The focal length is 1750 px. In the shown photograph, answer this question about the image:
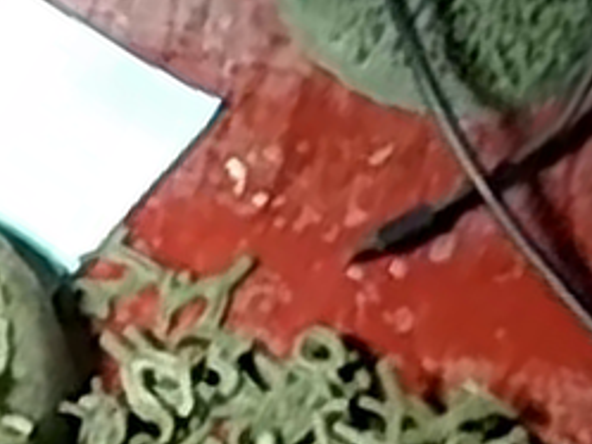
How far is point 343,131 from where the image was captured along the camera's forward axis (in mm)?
477

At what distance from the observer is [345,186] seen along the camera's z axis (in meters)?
0.466

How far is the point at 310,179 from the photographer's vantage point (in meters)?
0.469

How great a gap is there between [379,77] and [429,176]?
0.032 metres

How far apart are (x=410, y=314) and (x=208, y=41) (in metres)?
0.106

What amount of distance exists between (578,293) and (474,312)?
0.087ft

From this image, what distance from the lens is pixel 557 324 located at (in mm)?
441

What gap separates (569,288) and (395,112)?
0.242 ft

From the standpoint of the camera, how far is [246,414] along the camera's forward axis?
1.373ft

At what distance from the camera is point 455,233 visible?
458mm

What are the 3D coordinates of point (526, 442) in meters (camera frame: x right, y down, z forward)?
(0.054, 0.052, 0.417)

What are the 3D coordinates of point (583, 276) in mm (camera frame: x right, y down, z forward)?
(72, 14, 446)

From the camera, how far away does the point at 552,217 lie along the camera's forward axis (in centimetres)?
45.9

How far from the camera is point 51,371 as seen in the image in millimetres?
411

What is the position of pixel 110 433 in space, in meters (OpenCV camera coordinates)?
(-0.042, 0.048, 0.401)

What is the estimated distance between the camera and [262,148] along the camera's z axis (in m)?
0.476

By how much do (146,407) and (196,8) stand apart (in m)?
0.137

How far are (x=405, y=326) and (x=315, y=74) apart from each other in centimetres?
8.1
